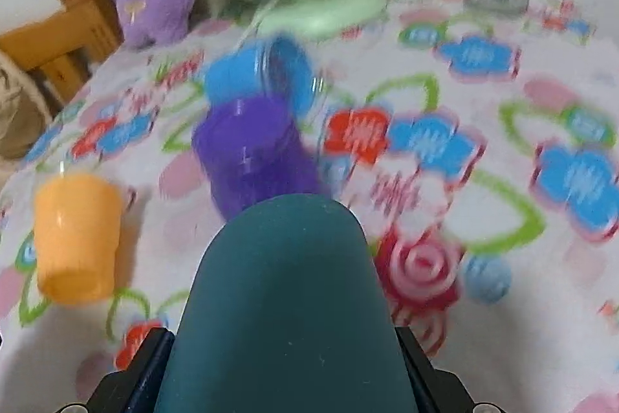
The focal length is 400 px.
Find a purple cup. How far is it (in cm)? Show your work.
Position in the image: (249, 147)
Endpoints: (203, 168), (300, 140)
Size in pixels = √((300 - 203)² + (168 - 140)²) = 101 px
Actual size ≈ 4.9 cm
Distance from the camera = focal length × actual size / size in pixels = 400 × 4.9 / 101 = 19.4 cm
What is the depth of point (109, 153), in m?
0.374
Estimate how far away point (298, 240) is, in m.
0.099
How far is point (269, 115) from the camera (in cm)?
18.8
